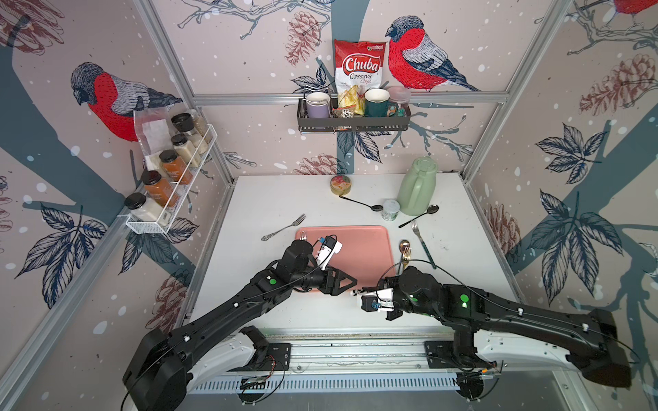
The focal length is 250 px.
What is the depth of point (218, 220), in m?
1.140
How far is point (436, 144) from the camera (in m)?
1.179
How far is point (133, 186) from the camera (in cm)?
70.4
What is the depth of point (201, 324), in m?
0.460
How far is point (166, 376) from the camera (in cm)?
38.5
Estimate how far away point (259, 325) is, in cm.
81.0
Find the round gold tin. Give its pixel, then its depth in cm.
(340, 185), 115.6 cm
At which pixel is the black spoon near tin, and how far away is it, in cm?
(375, 207), 111.4 cm
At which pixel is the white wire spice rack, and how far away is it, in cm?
(154, 216), 63.3 cm
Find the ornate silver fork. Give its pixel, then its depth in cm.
(294, 224), 106.2 cm
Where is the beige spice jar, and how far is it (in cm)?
(185, 150), 77.4 cm
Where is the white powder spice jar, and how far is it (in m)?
(143, 209), 0.614 m
